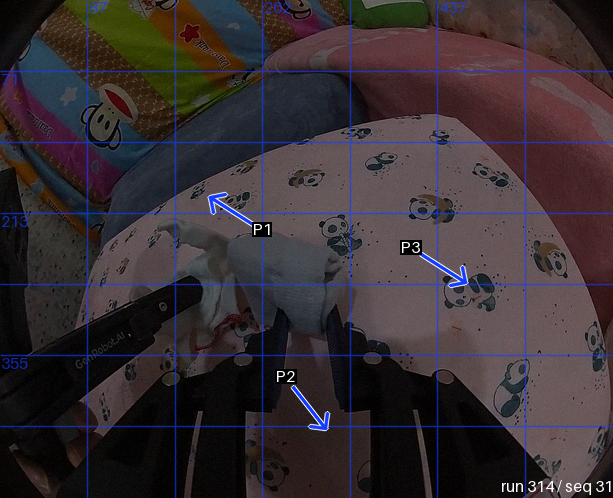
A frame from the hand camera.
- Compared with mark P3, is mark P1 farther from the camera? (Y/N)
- Y
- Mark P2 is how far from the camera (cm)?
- approx. 10.1 centimetres
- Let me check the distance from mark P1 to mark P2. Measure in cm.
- approx. 25.1 centimetres
